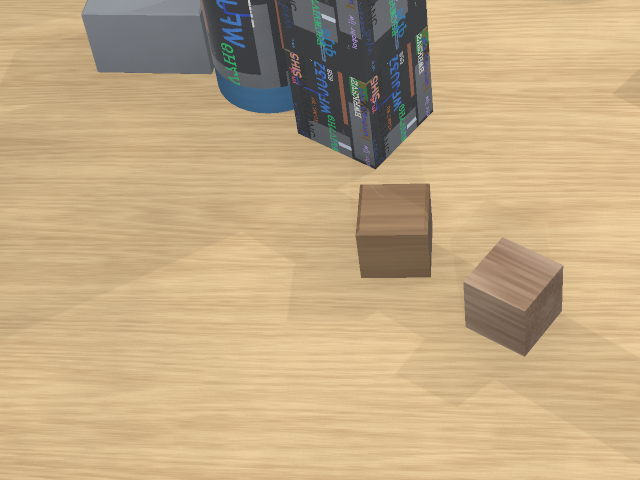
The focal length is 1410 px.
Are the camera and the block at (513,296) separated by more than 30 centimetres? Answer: Yes.
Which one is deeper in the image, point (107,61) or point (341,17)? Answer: Point (107,61).
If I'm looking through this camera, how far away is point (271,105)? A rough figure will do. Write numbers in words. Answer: Sixty-four centimetres.
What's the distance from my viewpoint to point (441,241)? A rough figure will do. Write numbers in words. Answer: Fifty-eight centimetres.
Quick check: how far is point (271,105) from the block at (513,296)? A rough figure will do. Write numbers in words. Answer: Seventeen centimetres.
